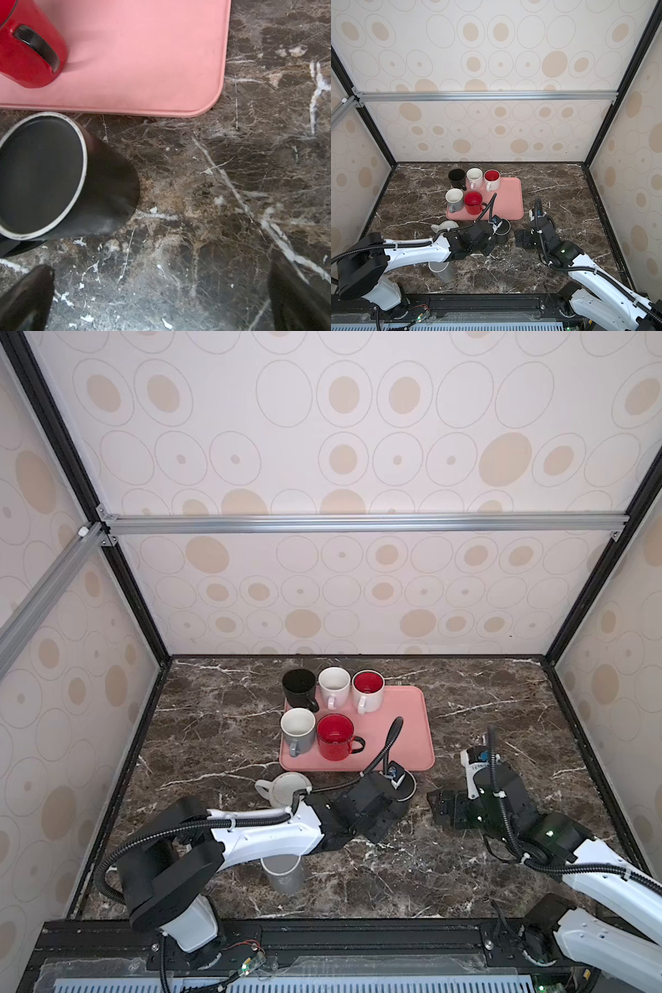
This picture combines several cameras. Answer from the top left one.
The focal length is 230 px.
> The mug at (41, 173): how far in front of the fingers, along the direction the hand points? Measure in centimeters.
Approximately 6.3 cm.
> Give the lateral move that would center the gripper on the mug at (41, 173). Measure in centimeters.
Estimate: 7.8 cm left.
